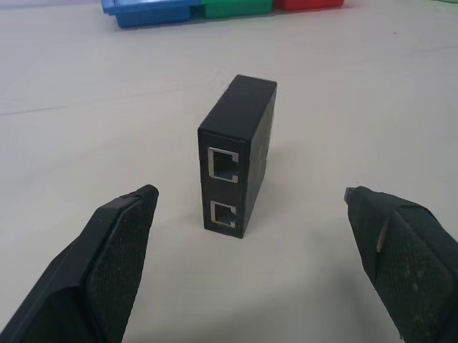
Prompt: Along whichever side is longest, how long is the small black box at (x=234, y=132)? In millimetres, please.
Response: close to 74 mm

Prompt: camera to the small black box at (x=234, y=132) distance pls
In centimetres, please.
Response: 10.4 cm or so.

